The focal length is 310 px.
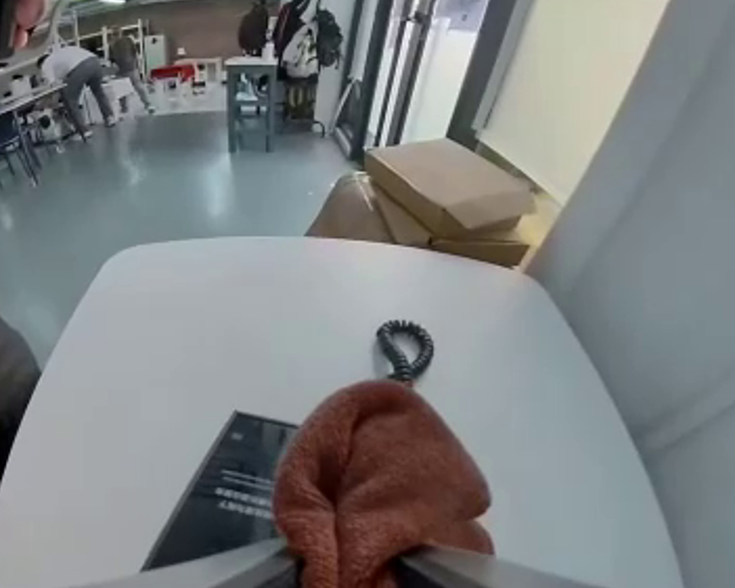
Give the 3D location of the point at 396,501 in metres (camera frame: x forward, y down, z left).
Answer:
(0.086, 0.065, -0.011)

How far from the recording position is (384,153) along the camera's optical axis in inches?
24.15

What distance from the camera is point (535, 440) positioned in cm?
24.8

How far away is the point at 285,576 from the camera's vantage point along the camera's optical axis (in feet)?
0.205

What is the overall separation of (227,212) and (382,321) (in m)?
1.786

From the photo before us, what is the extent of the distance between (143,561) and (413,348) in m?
0.276

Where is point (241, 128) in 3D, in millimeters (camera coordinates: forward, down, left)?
(2571, -1453, 1022)

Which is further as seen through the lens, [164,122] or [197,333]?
[164,122]

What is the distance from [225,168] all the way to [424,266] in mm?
2374

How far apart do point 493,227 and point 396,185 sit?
0.175 meters

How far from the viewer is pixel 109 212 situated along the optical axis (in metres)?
1.692

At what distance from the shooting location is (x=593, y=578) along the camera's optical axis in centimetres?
15.5

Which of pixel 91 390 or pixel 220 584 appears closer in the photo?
pixel 220 584

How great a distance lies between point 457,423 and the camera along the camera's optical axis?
0.805ft

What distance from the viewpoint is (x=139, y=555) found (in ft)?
0.391

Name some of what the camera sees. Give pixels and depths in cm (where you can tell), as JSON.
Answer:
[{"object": "phone", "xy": [216, 486]}, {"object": "cloth", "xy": [373, 478], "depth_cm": 9.1}]

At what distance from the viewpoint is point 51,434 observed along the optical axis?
0.160 meters

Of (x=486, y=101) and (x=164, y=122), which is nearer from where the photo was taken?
(x=486, y=101)
